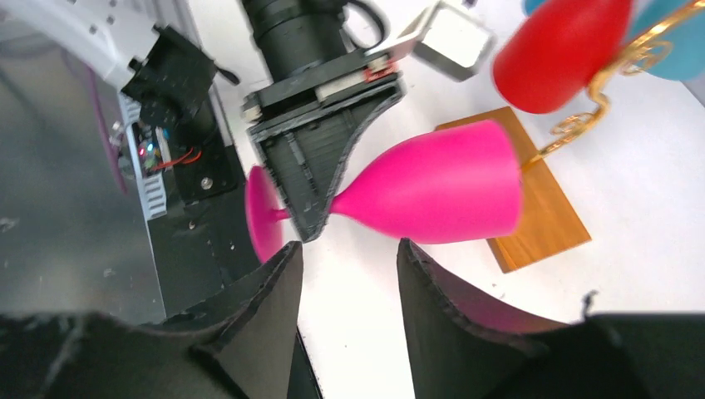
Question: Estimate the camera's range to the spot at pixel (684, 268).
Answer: ~45.6 cm

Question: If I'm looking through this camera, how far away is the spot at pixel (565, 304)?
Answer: ~42.8 cm

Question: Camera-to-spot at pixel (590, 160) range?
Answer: ~50.8 cm

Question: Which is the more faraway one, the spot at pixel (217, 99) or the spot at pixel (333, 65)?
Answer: the spot at pixel (217, 99)

